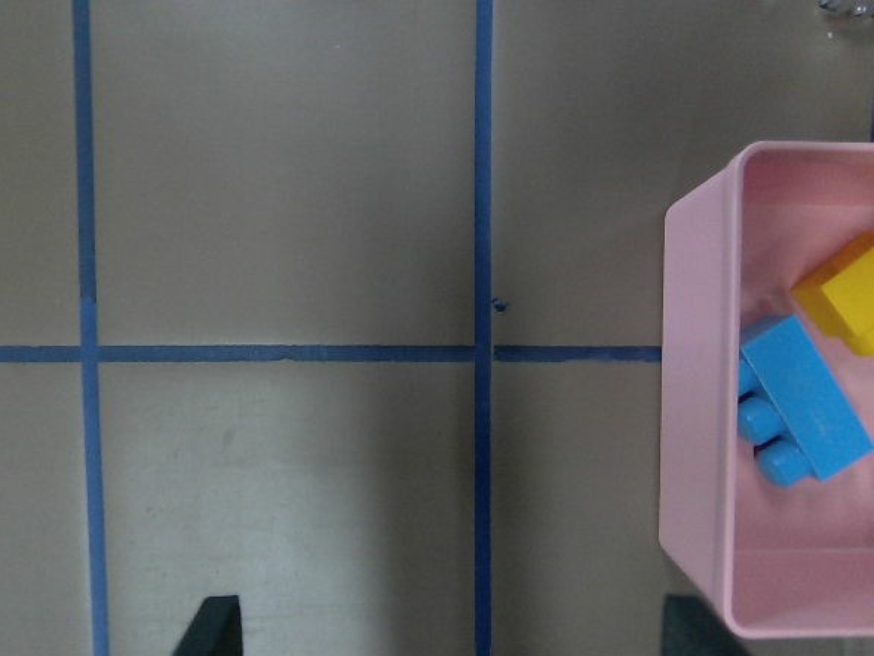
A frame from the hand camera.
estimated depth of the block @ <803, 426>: 42.2 cm
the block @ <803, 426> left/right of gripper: Right
